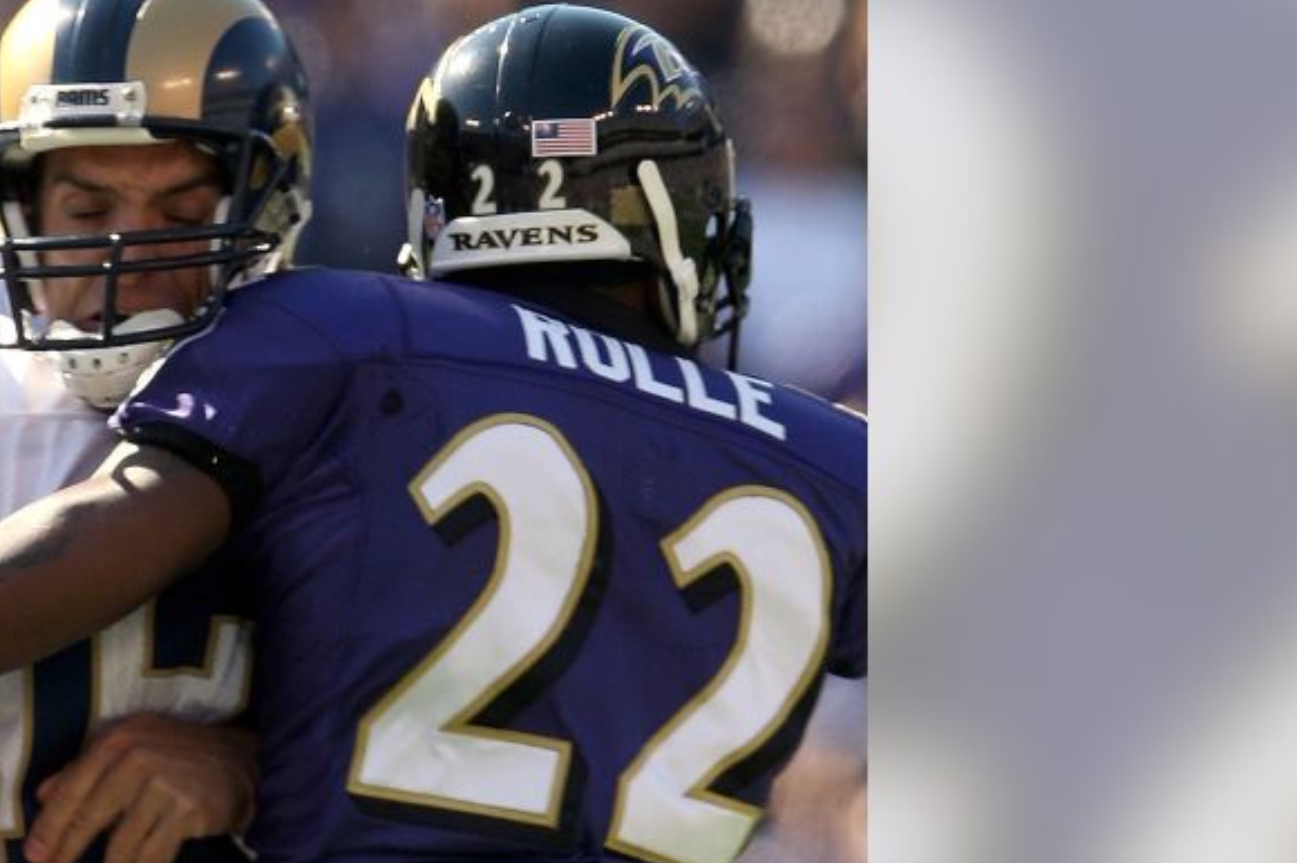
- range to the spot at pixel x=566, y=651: 291.0 centimeters
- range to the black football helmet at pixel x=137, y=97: 303.5 centimeters
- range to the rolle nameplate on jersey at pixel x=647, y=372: 300.5 centimeters
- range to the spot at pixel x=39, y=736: 296.3 centimeters
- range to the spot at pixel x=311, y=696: 289.8 centimeters
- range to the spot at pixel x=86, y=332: 298.3 centimeters
